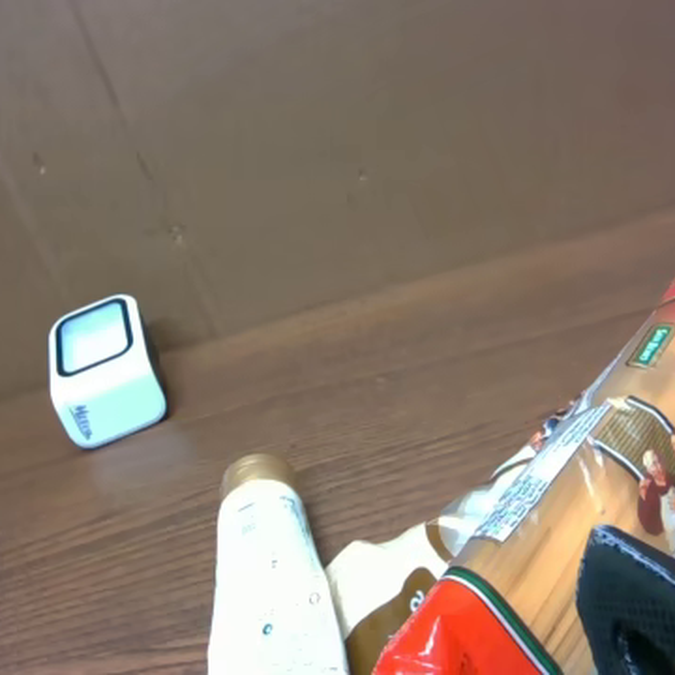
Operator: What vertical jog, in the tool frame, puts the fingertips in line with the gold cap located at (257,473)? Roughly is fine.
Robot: down by 15cm
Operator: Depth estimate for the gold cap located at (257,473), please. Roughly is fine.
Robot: 35cm
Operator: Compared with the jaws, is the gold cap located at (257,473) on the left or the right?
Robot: left
